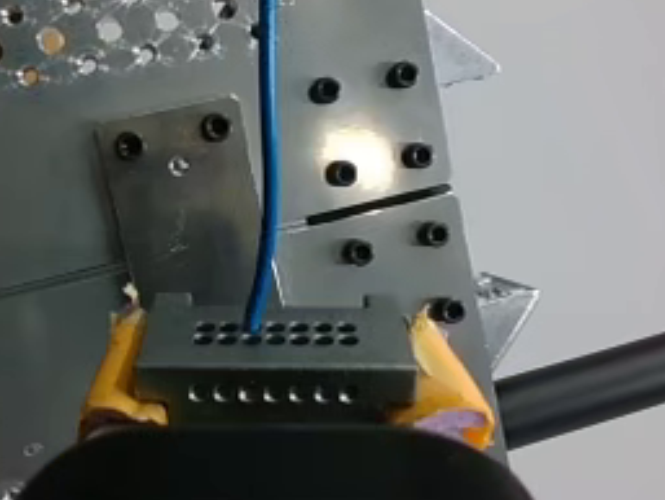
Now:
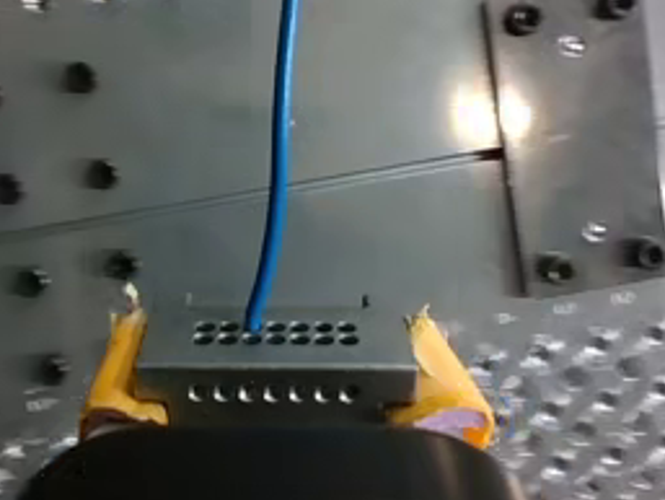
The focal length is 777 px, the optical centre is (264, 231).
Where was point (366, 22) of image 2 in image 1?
out of view
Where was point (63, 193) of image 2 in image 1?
out of view
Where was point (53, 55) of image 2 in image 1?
out of view
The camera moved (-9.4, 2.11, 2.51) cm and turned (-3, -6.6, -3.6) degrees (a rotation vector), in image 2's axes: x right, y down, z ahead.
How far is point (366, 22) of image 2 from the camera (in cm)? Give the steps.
Same point in image 1: out of view, so can't triangulate
Depth by eye ≈ 24.8 cm
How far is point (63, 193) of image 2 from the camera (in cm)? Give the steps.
Same point in image 1: out of view, so can't triangulate
Depth by eye ≈ 25.0 cm
